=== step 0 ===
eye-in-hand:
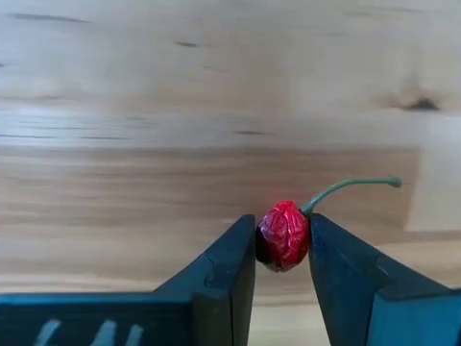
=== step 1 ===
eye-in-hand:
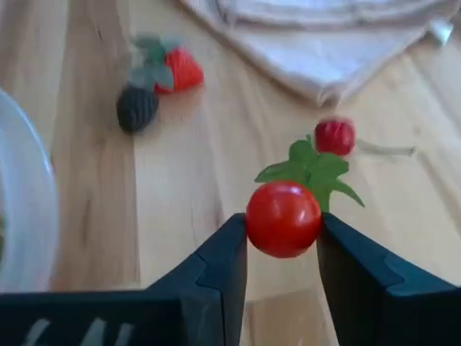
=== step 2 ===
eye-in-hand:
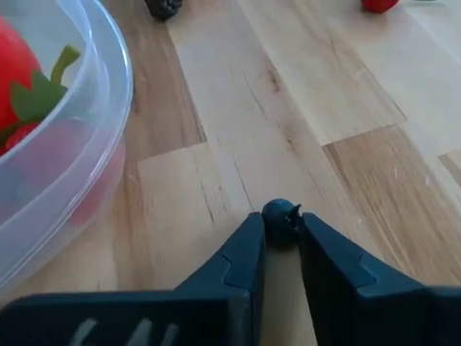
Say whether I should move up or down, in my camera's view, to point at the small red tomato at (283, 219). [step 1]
up

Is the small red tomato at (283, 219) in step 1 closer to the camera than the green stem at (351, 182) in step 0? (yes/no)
yes

